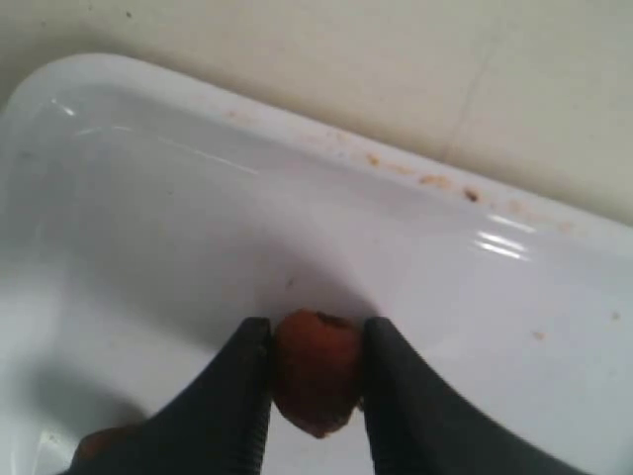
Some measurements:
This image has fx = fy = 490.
Let me know the depth of point (379, 302). Use inches.

4.7 inches

Camera distance of point (532, 330)? Use inches.

4.5 inches

What distance is point (444, 310) from the camera at? Use inches.

4.6 inches

How much extra depth does point (320, 419) have over point (195, 452)? Use inches.

1.6 inches

Say how far point (433, 238) is from point (444, 310). Use inches.

0.7 inches

If I'm looking through this camera, how far away is point (433, 238)? Use inches.

4.5 inches

Range to point (233, 70)? Use inches.

4.4 inches

How far apart, point to point, are point (532, 330) and point (379, 302)? Use inches.

1.4 inches

